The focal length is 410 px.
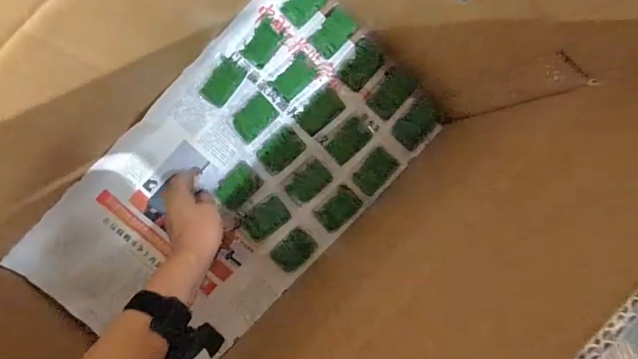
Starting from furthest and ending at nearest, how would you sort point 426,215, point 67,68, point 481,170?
point 426,215 > point 481,170 > point 67,68

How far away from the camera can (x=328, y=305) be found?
0.677 m

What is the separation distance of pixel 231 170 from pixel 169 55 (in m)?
0.172

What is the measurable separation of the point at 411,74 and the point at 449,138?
0.105 m

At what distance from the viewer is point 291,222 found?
58.2 cm

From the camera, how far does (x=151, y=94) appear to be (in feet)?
1.668

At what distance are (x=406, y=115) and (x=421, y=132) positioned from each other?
32 millimetres

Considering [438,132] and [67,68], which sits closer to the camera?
[67,68]

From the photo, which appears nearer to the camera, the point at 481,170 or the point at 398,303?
the point at 481,170

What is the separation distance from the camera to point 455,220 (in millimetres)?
586

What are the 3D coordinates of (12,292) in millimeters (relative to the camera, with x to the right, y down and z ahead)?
(-388, 143, 518)

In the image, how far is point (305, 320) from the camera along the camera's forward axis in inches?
26.76

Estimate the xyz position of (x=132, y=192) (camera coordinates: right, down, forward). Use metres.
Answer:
(-0.258, 0.018, 0.566)

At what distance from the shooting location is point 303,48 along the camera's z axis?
0.568 meters

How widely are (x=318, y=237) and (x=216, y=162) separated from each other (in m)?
0.181

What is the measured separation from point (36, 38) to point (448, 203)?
0.512 m

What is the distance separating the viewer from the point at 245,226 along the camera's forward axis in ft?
1.916

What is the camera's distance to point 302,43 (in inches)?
22.37

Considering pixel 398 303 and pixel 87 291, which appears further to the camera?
pixel 398 303

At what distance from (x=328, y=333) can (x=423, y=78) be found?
42.2 centimetres

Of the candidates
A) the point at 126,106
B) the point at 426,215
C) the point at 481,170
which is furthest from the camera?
the point at 426,215

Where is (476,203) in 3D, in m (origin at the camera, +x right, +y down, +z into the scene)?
(0.216, 0.034, 0.561)

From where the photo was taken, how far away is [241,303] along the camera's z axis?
0.579 meters
